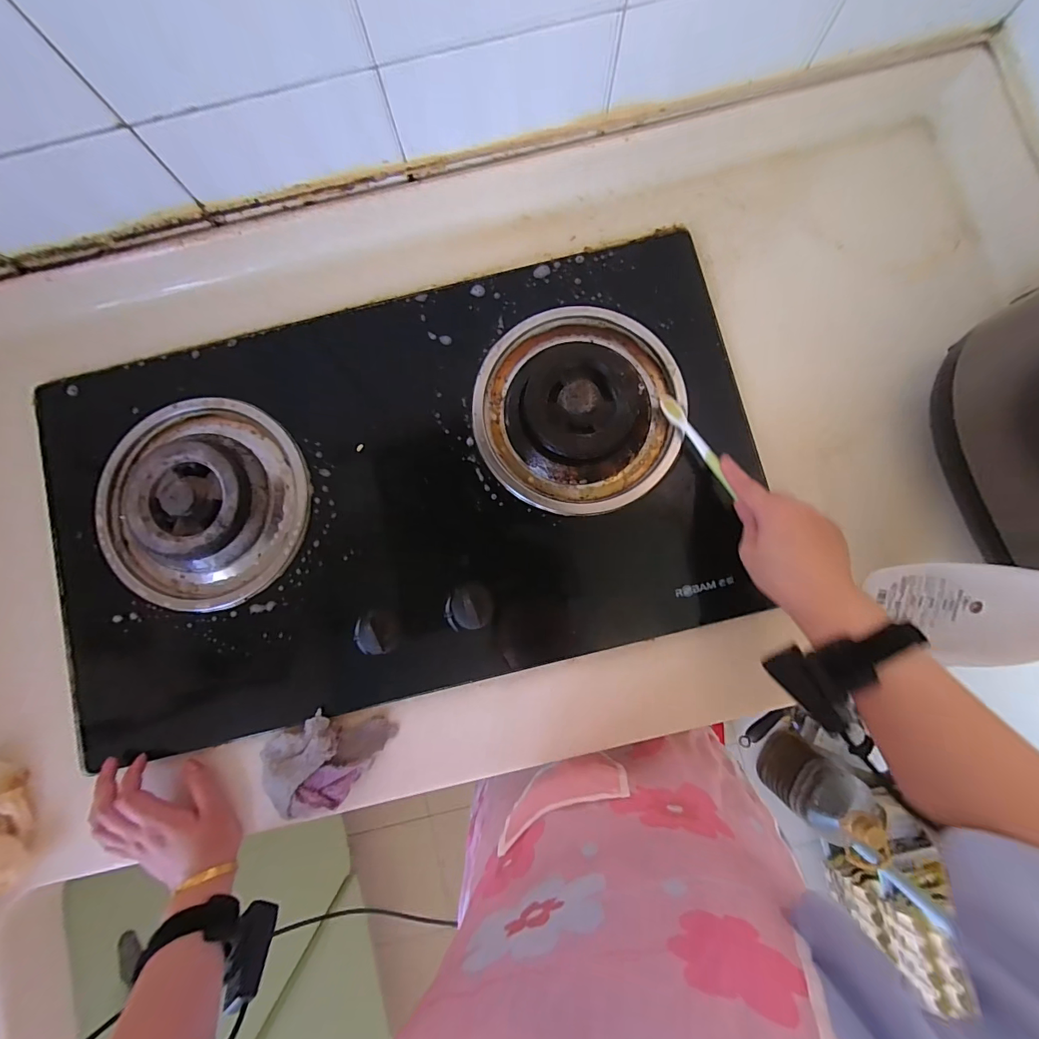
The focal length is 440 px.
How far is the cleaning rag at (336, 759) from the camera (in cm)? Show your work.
Edge pixels: (265, 792), (396, 723)
True size ≈ 14.4 cm
Size in the image = √((396 - 265)² + (792 - 723)²) = 148 px
Distance = focal length · true size / size in the image = 440 · 14.4 / 148 = 42.8 cm
